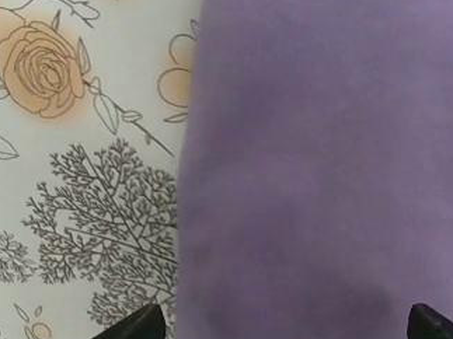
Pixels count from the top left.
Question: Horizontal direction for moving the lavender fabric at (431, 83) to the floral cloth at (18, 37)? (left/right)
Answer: left

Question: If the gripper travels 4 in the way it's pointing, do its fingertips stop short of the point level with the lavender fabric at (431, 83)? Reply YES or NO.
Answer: NO

